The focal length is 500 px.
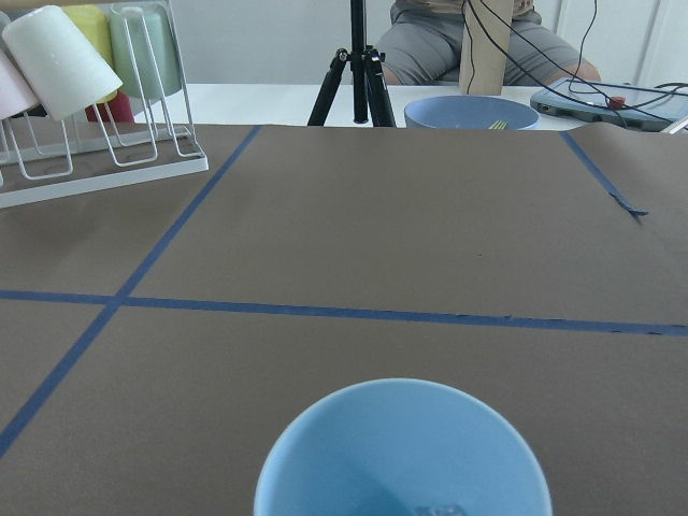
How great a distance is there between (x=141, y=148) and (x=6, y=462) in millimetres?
432

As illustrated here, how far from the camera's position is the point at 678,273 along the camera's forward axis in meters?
0.37

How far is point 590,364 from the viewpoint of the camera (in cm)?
29.4

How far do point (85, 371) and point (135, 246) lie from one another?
145 millimetres

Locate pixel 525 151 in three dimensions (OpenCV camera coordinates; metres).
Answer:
(0.213, -0.128, 0.588)

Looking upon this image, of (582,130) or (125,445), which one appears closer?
(125,445)

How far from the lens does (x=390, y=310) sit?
1.119 feet

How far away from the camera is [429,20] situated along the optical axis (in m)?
1.50

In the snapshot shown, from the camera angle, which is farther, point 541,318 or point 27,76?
point 27,76

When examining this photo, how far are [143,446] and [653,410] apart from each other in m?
0.27

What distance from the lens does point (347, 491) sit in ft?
0.66

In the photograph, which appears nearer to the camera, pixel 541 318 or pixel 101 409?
pixel 101 409

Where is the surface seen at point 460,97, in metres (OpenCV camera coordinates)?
(0.193, -0.270, 0.826)

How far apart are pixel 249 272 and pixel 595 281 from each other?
25.6 cm

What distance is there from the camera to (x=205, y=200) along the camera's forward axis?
492 mm

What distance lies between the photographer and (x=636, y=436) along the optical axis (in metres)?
0.25

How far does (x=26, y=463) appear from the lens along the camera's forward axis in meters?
0.24
